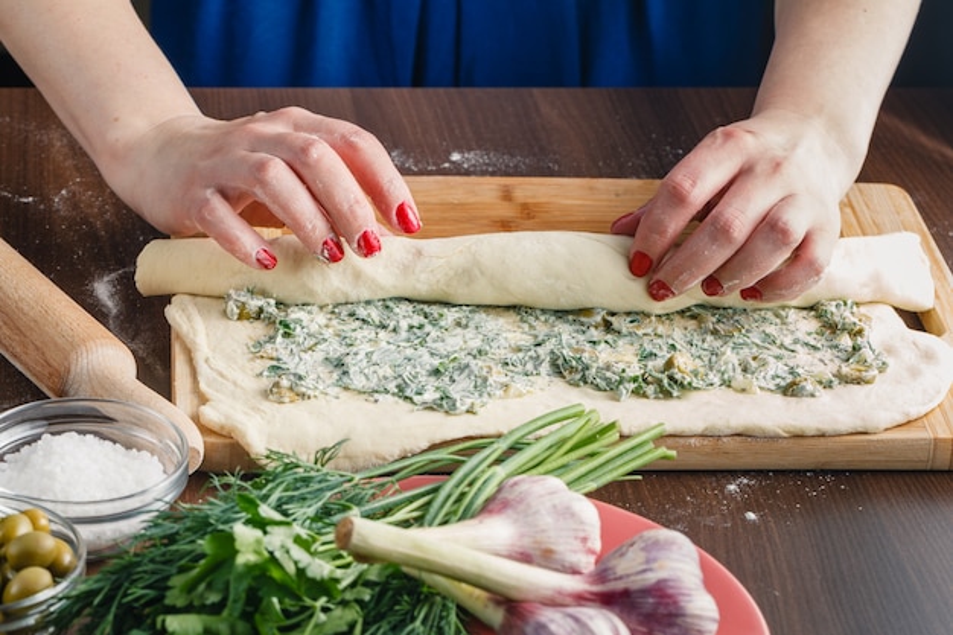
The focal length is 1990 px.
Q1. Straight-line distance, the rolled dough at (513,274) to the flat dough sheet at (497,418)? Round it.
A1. About 5 inches

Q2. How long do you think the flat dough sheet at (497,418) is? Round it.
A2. About 14 inches

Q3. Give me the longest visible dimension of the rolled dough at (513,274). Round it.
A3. About 16 inches

